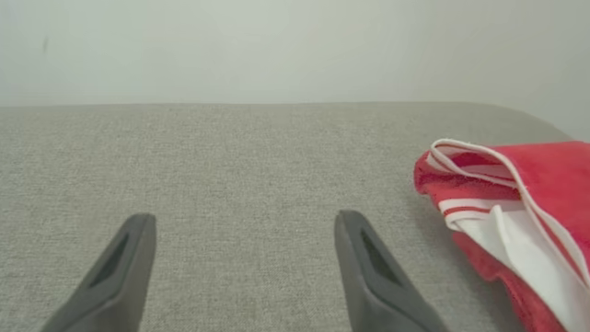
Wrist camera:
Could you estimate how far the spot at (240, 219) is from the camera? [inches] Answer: roughly 9.2 in
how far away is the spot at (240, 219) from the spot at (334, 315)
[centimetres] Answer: roughly 7.4 cm
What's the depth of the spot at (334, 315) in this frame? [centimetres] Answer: roughly 18.8 cm
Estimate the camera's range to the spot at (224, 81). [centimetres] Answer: roughly 53.3 cm
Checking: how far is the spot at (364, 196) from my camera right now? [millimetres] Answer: roughly 264 mm
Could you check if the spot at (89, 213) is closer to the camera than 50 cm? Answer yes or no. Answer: yes
